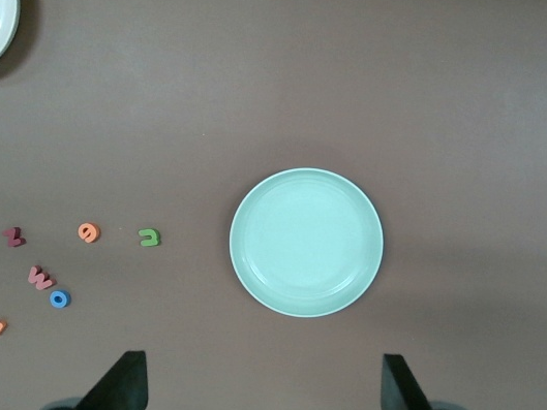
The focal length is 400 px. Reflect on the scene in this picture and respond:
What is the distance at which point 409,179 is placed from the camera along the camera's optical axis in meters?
0.512

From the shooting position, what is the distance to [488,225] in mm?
510

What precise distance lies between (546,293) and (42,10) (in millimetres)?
757

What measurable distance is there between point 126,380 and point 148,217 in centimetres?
44.2

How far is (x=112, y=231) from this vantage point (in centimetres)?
56.4

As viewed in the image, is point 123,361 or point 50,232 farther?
point 50,232

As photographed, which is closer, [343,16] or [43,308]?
[343,16]

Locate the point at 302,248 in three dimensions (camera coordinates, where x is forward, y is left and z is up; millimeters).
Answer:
(534, -39, -58)

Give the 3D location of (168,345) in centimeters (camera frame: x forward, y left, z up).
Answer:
(58.2, 15.3, -20.5)

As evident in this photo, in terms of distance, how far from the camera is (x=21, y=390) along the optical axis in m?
0.618

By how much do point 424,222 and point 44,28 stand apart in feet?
1.810

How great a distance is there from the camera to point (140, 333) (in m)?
0.583

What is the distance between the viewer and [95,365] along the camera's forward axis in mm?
599

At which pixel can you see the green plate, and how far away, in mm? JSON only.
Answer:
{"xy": [307, 242], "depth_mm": 532}

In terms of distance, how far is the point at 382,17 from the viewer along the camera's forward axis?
0.487 meters

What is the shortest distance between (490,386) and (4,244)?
0.721m

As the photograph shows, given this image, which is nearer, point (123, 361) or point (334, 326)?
point (123, 361)

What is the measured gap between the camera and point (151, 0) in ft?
1.679
